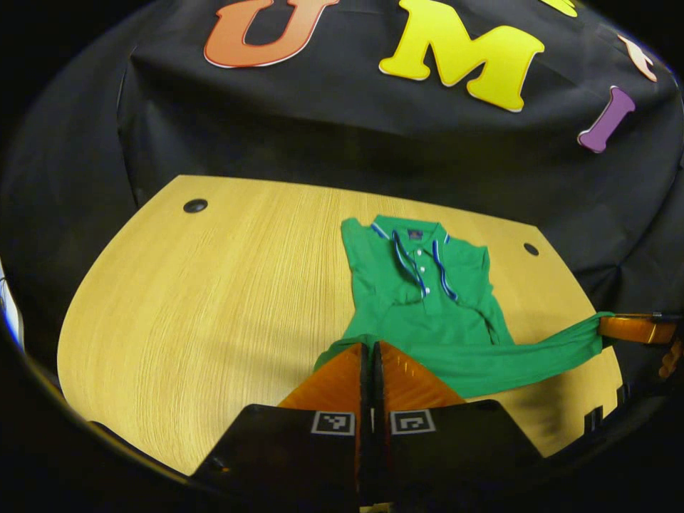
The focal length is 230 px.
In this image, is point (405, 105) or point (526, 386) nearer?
point (526, 386)

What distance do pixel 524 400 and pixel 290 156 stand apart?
67.0 centimetres

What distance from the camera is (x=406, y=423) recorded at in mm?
55

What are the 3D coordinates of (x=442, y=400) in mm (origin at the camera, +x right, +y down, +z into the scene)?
(41, 70, 72)

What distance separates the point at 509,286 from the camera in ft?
1.124

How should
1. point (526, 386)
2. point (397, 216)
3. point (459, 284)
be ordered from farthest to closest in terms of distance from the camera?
point (397, 216) > point (459, 284) > point (526, 386)

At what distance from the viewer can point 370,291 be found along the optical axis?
1.000 feet

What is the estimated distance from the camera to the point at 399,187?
0.517 meters

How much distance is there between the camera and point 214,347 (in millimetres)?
217

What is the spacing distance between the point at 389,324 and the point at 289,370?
0.138 meters

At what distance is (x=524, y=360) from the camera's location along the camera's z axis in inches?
8.30

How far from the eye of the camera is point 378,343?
13.7cm

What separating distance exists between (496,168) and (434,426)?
23.50 inches

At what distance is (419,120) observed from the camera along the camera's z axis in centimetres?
38.4

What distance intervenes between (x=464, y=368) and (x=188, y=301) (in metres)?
0.364

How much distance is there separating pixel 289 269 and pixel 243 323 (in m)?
0.110

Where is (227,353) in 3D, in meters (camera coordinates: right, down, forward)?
(-0.134, 0.123, 0.216)

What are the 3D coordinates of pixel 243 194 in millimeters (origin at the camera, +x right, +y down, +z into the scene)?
(-216, -150, 446)

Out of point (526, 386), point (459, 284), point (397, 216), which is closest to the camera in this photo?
point (526, 386)

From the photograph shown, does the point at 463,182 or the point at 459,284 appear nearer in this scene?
the point at 459,284

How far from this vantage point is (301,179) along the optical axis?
0.508 metres

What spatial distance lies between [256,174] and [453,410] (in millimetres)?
586

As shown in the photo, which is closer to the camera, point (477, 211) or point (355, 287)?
point (355, 287)
